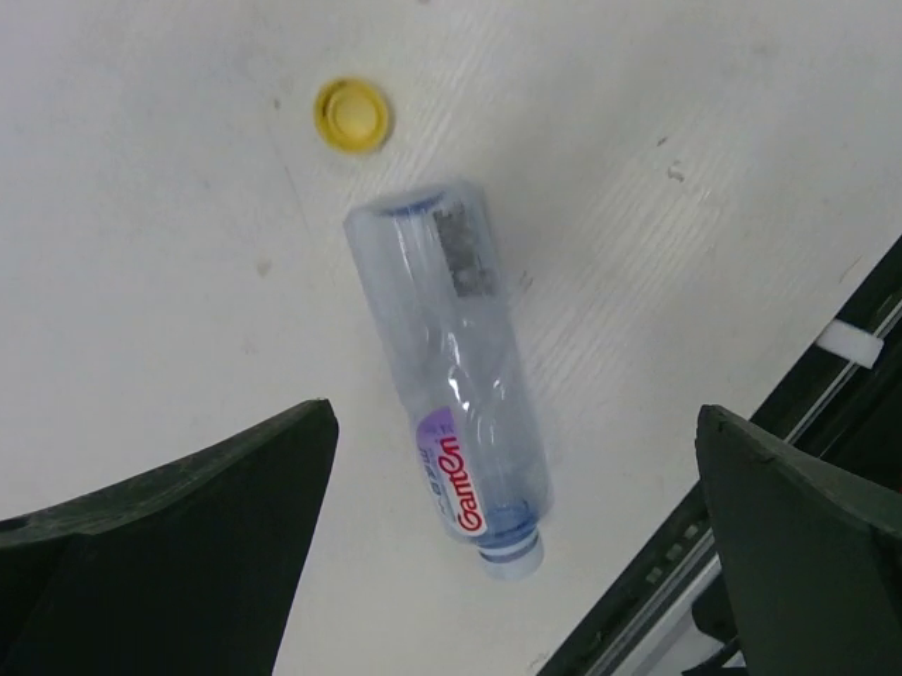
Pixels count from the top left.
Counting sideways only, which of the white cap at <510, 562> or the small yellow cap at <353, 119> sits farther from the right side of the frame? Answer: the small yellow cap
If a claw at its widest opening fit the small yellow cap at <353, 119> with no room to spare, could it pick up the bottle at <420, 240>? Answer: no
Suppose the white cap at <510, 562> is dragged straight away from the small yellow cap at <353, 119>. Which way does it move in the camera's view, left or right? Answer: right
If the photo were read like a map with north at the top, which of the white cap at <510, 562> or the bottle at <420, 240> would be further north? Answer: the bottle
If you moved each item into the custom-cut foam slot meant for the other, which would drop in easily, the bottle at <420, 240> or the small yellow cap at <353, 119>? Answer: the small yellow cap
Which of the bottle at <420, 240> or the white cap at <510, 562> survives longer if the picture is cropped upward from its bottom? Answer: the bottle
